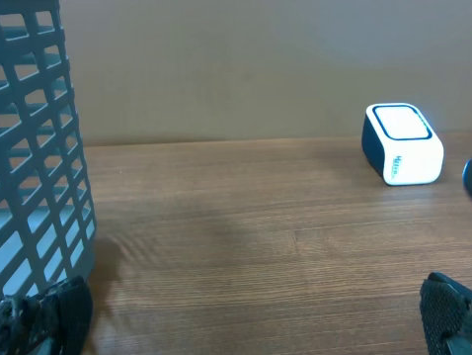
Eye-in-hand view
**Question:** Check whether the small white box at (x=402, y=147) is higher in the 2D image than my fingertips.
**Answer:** Yes.

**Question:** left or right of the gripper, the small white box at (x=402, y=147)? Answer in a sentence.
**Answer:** In this image, the small white box at (x=402, y=147) sits on the gripper's right.

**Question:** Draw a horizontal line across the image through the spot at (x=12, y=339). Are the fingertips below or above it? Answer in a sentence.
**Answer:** The fingertips appear above the spot at (x=12, y=339) in the image.

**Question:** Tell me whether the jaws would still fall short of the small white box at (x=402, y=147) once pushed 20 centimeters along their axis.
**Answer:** yes

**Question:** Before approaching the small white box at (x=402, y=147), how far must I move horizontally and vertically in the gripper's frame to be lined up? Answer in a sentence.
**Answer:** The in-plane displacement from the gripper axis to the small white box at (x=402, y=147) amounts to 20.1 centimeters to the right and 8.6 centimeters down.

